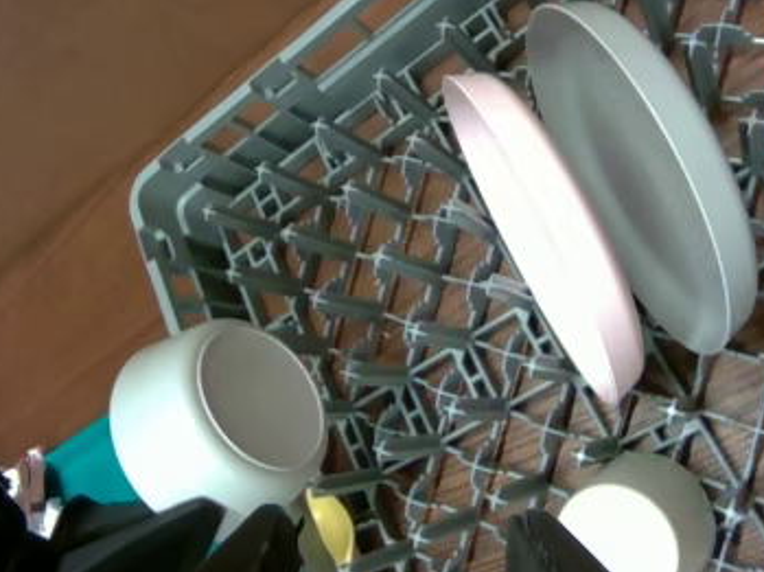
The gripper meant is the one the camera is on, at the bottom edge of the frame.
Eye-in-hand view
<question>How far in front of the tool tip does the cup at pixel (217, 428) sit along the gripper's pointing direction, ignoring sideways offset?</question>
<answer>About 0.205 m</answer>
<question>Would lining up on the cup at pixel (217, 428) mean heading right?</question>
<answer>No</answer>
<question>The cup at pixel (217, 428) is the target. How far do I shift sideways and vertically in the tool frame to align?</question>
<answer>Left by 0.087 m and down by 0.131 m</answer>
